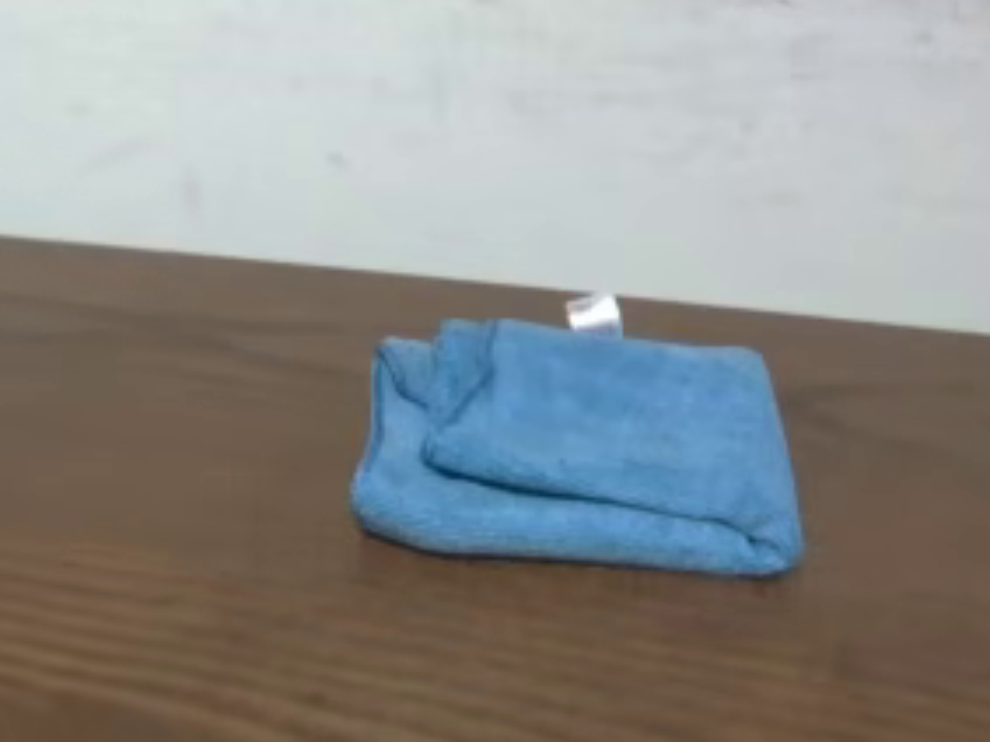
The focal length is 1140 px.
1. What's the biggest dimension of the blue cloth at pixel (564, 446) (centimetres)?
15.5 cm end to end.
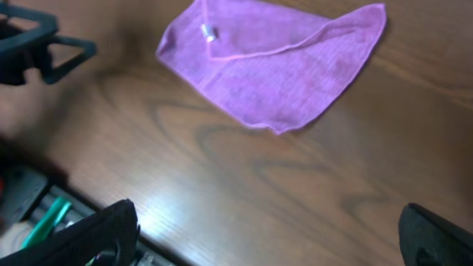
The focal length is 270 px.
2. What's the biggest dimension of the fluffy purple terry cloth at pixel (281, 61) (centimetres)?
33.1 cm end to end.
